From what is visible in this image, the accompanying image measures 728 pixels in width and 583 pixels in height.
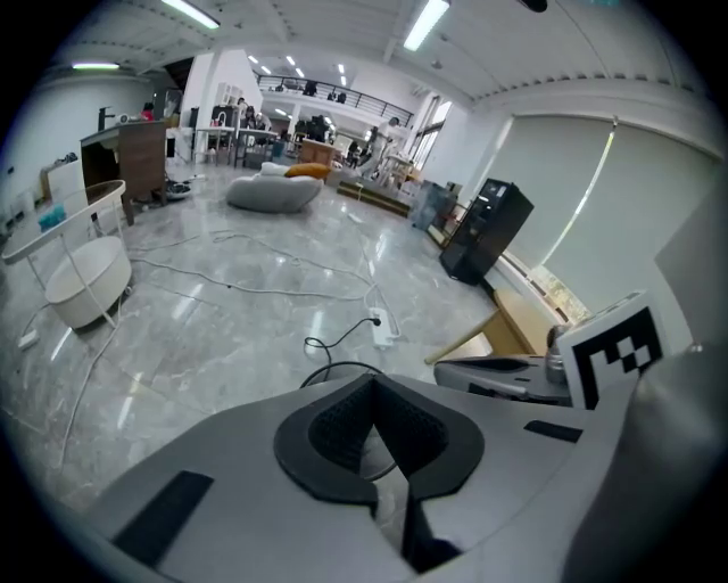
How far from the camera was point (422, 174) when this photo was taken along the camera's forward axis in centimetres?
396.6

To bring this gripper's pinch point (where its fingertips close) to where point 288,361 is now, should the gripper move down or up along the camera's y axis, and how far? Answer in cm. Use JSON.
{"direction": "down", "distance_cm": 19.7}

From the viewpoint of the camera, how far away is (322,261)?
1.073 metres

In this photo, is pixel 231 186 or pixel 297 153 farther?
pixel 297 153

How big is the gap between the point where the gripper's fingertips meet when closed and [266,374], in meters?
0.551

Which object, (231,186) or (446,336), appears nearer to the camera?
(446,336)

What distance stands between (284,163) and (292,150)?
49.67 inches

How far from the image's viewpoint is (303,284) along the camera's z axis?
856mm

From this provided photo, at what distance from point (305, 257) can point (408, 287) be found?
730 millimetres

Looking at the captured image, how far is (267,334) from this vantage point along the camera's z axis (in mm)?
584

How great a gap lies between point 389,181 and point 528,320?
494.4cm

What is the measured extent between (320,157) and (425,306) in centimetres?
319.8

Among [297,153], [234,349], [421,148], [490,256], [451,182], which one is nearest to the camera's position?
[234,349]

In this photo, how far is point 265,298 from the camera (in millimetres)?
698

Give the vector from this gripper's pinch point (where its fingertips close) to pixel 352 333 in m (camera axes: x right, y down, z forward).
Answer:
(-0.084, 0.137, 0.630)

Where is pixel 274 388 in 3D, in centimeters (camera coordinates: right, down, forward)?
(-29.7, 31.2, 45.6)

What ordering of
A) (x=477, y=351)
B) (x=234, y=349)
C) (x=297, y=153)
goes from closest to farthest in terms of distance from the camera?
(x=234, y=349) < (x=477, y=351) < (x=297, y=153)

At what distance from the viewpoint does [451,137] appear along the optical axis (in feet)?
9.417

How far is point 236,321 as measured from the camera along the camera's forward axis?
562mm

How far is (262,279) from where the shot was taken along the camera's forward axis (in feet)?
2.528

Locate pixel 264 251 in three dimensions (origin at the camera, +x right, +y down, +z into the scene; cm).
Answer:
(-63.8, -23.6, 93.8)

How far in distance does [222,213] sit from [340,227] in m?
1.061

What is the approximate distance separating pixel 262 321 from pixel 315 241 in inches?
30.84

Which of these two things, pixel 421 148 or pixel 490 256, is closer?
pixel 490 256

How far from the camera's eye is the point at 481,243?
139.3 cm

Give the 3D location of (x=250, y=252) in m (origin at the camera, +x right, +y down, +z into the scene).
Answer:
(-0.696, -0.221, 0.881)

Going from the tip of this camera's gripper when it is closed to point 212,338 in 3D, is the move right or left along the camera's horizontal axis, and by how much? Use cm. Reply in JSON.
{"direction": "left", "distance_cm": 56.7}
